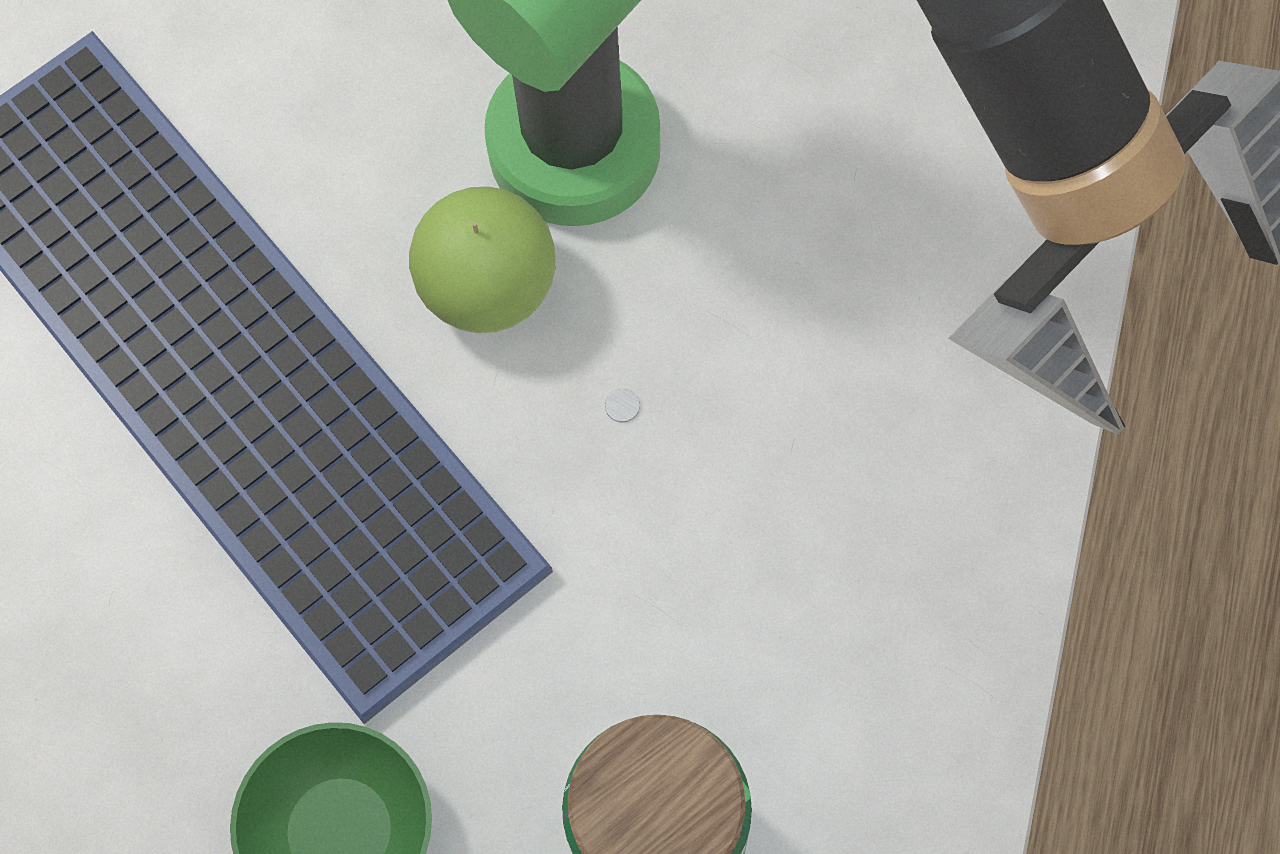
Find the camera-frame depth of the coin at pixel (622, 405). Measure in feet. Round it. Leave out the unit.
4
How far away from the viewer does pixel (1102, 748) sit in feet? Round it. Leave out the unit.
6
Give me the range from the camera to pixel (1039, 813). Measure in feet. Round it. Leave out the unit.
6
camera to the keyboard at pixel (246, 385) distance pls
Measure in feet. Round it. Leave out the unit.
4
